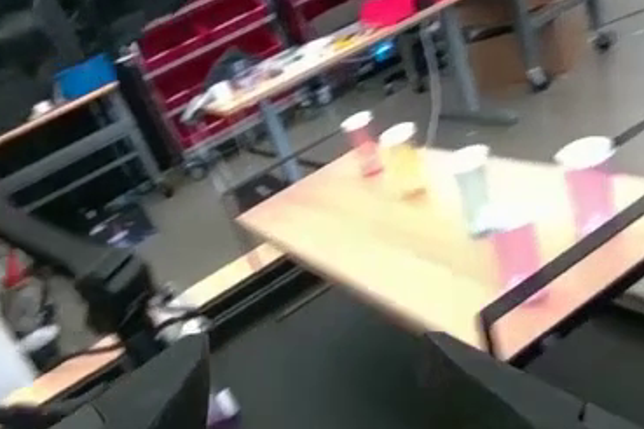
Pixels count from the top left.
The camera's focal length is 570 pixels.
With respect to the yellow bottle, the white cap @ 589,150 is positioned to the right in the frame.
With the yellow bottle as reference, camera depth of the white cap @ 589,150: closer.
